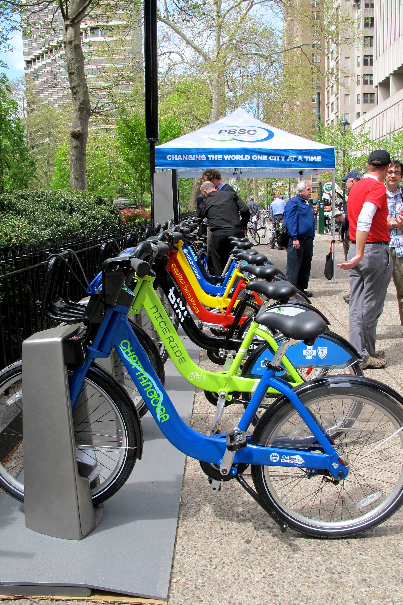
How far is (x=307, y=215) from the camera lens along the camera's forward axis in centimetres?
827

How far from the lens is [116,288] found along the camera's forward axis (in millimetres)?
2395

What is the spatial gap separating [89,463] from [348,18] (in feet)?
87.9

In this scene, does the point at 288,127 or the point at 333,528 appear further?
the point at 288,127

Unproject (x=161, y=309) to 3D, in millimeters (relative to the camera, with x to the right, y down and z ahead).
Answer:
(-231, 38, 2869)

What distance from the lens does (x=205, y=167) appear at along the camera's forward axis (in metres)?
9.14

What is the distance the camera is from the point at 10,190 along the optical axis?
3712 centimetres

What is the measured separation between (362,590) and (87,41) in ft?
63.6

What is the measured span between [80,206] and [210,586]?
8765 mm

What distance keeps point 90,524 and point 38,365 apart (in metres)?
0.88

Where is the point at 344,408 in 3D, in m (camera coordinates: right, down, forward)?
(0.70, 0.52, 2.40)

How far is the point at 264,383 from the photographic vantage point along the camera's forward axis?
2.37 metres

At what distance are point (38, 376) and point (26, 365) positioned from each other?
83 millimetres

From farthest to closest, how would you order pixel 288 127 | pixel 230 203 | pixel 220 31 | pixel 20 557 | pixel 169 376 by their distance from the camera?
pixel 288 127, pixel 220 31, pixel 230 203, pixel 169 376, pixel 20 557

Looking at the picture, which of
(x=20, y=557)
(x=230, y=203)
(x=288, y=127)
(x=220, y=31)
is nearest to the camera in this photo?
(x=20, y=557)

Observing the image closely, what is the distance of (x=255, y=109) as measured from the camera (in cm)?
4106

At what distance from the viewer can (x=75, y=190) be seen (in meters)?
12.5

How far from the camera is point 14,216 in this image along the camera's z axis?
6.71 metres

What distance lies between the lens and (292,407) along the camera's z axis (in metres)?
2.33

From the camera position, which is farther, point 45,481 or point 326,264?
point 326,264

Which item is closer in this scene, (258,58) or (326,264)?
(326,264)

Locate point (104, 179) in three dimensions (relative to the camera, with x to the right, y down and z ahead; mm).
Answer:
(-10489, -13239, 53000)

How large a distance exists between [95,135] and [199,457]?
149 feet
